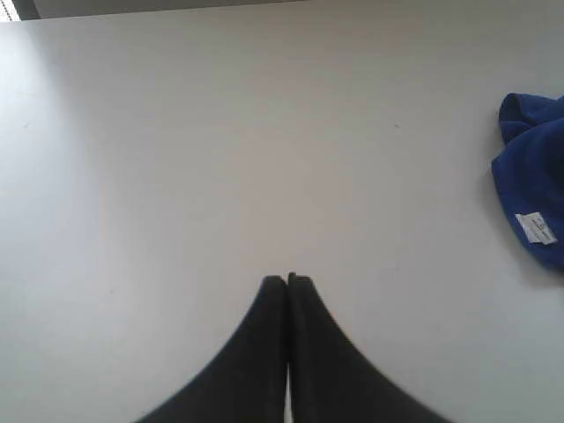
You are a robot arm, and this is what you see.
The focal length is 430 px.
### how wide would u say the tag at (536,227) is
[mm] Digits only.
16

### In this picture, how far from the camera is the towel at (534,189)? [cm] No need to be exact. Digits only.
31

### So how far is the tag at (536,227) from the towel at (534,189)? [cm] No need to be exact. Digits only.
3

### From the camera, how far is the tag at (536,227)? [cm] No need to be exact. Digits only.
29

